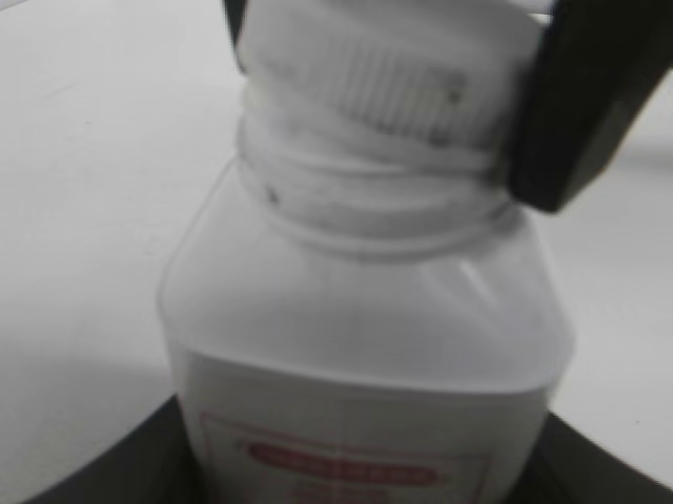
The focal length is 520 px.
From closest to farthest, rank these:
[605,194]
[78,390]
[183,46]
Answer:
[78,390]
[605,194]
[183,46]

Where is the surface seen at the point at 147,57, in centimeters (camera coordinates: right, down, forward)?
(-12.9, -12.2, 35.7)

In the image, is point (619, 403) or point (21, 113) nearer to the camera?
point (619, 403)

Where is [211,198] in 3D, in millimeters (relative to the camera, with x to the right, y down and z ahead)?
(-55, -16, 227)

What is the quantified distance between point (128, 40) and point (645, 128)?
35.8cm

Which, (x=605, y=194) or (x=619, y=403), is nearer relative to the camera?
(x=619, y=403)

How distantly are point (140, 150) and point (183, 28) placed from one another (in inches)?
7.78

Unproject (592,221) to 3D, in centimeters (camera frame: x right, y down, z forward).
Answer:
(12.0, -0.7, 24.5)

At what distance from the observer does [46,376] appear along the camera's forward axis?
0.150 metres

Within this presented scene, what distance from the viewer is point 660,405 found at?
0.164 m

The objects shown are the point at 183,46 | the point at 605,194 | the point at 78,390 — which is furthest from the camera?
the point at 183,46

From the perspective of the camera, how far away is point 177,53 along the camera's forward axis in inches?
14.48

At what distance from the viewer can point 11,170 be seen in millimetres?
235

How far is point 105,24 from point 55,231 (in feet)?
0.882

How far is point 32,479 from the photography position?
0.416ft

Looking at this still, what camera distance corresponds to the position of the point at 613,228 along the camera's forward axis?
24.1 centimetres

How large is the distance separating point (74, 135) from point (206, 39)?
167mm

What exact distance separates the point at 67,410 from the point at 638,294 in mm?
204

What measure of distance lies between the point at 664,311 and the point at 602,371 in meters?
0.046

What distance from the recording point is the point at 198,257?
19.6cm

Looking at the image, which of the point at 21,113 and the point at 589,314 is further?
the point at 21,113

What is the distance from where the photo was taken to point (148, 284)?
0.182 m

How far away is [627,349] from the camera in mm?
183
